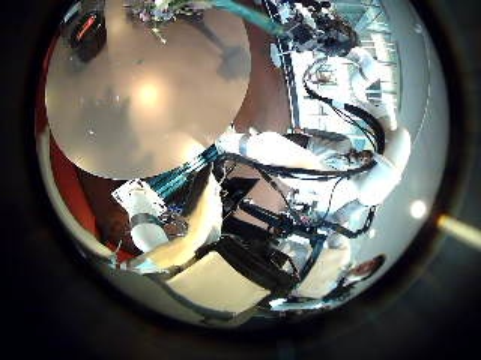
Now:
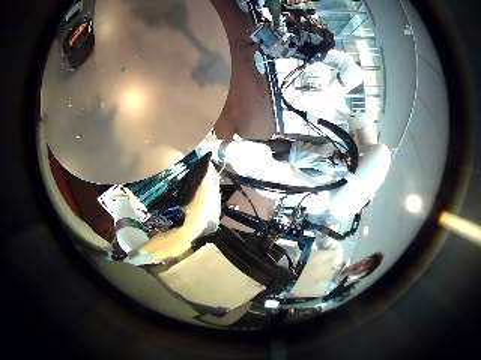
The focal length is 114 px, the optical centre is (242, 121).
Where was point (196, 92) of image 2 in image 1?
[214, 85]
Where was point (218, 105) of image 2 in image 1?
[237, 98]
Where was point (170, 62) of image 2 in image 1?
[188, 54]
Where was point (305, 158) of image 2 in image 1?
[323, 153]
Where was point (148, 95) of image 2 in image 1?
[165, 88]
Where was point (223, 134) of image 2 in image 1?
[241, 128]
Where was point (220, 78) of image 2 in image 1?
[238, 71]
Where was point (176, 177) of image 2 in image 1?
[195, 170]
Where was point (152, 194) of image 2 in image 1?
[169, 188]
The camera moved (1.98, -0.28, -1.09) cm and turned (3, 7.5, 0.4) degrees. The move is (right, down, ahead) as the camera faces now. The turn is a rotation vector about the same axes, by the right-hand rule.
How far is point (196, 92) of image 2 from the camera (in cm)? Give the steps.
In image 1: (214, 85)
Lens distortion: small
Corrected for the turn = (214, 85) rotated by (-3, -7.5, -0.4) degrees = (198, 90)
Parallax in x = 198 − 196 = 2 px, too small to triangulate
Depth ≈ 40.8 cm
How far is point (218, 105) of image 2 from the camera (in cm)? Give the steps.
In image 1: (237, 98)
Lens distortion: small
Corrected for the turn = (237, 98) rotated by (-3, -7.5, -0.4) degrees = (222, 104)
Parallax in x = 222 − 218 = 4 px, too small to triangulate
Depth ≈ 50.6 cm
